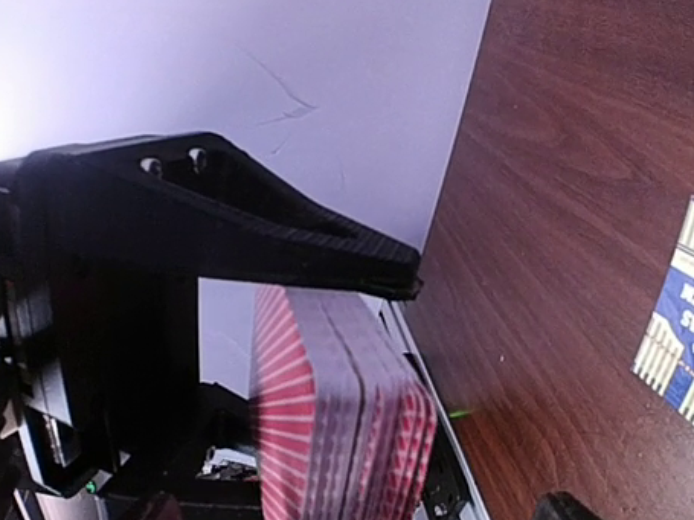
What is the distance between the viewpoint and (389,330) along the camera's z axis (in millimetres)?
640

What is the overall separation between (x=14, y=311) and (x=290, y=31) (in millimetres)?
448

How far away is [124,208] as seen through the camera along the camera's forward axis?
9.9cm

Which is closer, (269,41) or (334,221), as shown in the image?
(334,221)

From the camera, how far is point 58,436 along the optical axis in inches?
5.01

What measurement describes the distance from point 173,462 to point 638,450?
0.231m

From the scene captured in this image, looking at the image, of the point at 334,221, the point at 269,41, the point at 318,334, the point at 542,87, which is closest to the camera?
the point at 318,334

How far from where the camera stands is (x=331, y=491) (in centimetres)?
7.6

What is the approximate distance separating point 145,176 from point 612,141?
0.276 meters

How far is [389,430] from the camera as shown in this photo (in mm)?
73

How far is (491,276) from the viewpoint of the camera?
414 millimetres

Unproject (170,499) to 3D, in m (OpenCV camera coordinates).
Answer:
(-0.036, 0.049, 0.095)

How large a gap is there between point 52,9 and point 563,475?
0.610 metres

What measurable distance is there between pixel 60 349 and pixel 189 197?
0.163ft

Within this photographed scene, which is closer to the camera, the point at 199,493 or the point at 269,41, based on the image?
the point at 199,493

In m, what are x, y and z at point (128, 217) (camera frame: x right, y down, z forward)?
(-0.045, -0.009, 0.099)

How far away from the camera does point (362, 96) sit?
0.525 meters

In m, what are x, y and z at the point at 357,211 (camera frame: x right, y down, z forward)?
(0.012, -0.056, 0.595)

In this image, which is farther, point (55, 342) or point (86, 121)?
point (86, 121)

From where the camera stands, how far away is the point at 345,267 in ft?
0.346

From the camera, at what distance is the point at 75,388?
0.114m

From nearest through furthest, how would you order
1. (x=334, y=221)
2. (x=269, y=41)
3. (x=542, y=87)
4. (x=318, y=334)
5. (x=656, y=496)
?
(x=318, y=334) < (x=334, y=221) < (x=656, y=496) < (x=542, y=87) < (x=269, y=41)

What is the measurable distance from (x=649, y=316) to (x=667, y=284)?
0.038 metres
